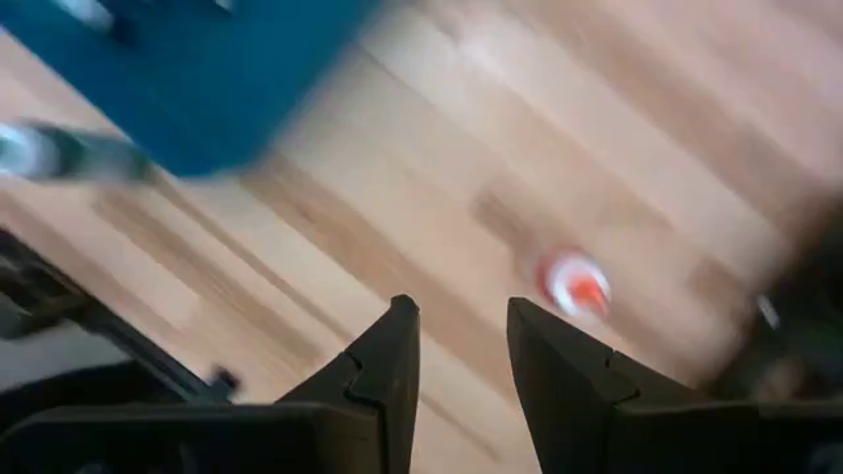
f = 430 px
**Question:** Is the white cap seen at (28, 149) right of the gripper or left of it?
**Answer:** left

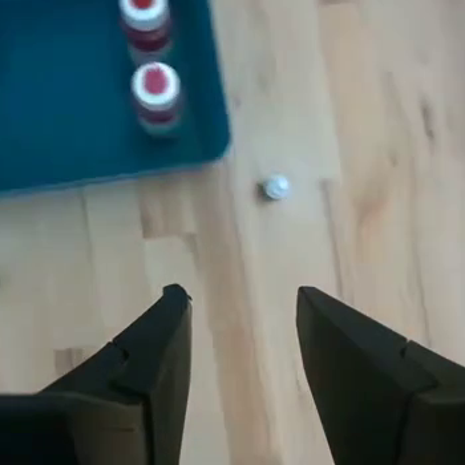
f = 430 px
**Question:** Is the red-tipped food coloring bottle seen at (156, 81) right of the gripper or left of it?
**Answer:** left

